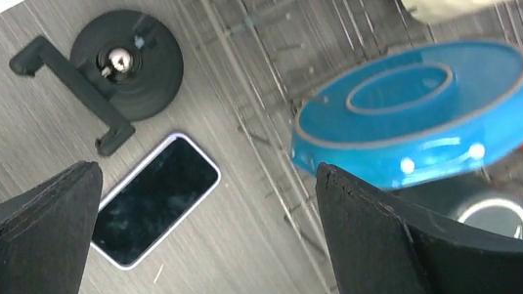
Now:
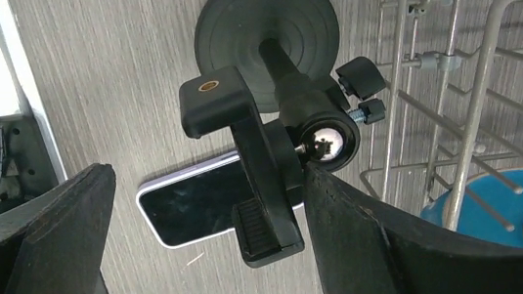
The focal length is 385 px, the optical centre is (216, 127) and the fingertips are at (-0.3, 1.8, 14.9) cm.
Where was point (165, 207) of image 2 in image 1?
[108, 231]
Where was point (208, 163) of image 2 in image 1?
[127, 176]
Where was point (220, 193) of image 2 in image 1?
[149, 199]
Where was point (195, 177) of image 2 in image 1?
[120, 193]
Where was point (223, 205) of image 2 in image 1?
[156, 208]
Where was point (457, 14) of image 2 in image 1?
out of view
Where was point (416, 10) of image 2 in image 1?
out of view
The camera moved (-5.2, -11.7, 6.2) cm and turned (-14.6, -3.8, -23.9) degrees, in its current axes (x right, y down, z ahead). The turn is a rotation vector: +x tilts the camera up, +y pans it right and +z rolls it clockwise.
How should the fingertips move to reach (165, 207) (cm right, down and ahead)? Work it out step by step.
Same point in image 1: (108, 231)
Lens distortion: small
Without the rotation = (108, 231) rotated by (14.6, 3.8, 23.9) degrees = (125, 87)
Shift in y = 87 − 207 = -120 px
Pixels from centre = 87 − 127 = -40 px
Depth = (focal length × move down − pixels from centre × move ahead) / shift = (385 × (-11.7) − (-40) × 6.2) / (-120) = (-4504.5 − (-248)) / (-120) = -4256.5 / (-120) = 35.5 cm
Right of the camera = (x − centre x) × depth / focal length = (165 − 216) × 35.5 / 385 = -4.7 cm
Down from the camera = (y − centre y) × depth / focal length = (207 − 127) × 35.5 / 385 = 7.4 cm
From the fingertips = (right, down, depth) − fingertips = (-4.7, 7.4, 35.5) − (-0.3, 1.8, 14.9) = (-4.4, 5.6, 20.6) cm
Between the fingers? no
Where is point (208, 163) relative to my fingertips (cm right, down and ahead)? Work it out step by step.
Same point in image 1: (127, 176)
Lens distortion: small
Without the rotation = (127, 176) rotated by (14.6, 3.8, 23.9) degrees = (160, 45)
Shift in y = 45 − 163 = -118 px
Pixels from centre = 45 − 127 = -82 px
Depth = (focal length × move down − pixels from centre × move ahead) / shift = (385 × (-11.7) − (-82) × 6.2) / (-118) = (-4504.5 − (-508.4)) / (-118) = -3996.1 / (-118) = 33.9 cm
Right of the camera = (x − centre x) × depth / focal length = (208 − 216) × 33.9 / 385 = -0.7 cm
Down from the camera = (y − centre y) × depth / focal length = (163 − 127) × 33.9 / 385 = 3.2 cm
From the fingertips = (right, down, depth) − fingertips = (-0.7, 3.2, 33.9) − (-0.3, 1.8, 14.9) = (-0.4, 1.4, 19.0) cm
Between the fingers? no
